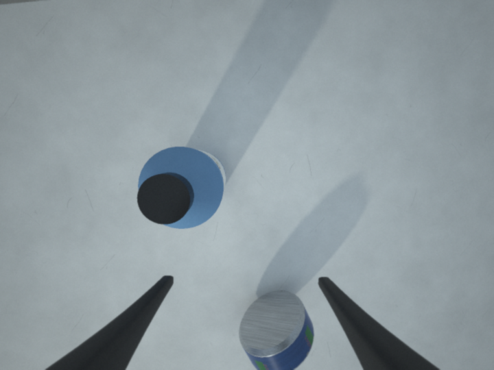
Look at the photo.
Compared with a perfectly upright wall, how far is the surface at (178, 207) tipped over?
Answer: 90°.
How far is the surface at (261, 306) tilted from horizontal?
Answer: 90°.
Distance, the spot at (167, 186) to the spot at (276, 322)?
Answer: 207 mm.
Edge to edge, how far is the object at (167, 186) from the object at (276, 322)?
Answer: 150 mm.
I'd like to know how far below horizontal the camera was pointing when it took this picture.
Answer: 81°.
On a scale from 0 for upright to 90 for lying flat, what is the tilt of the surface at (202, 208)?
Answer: 35°.
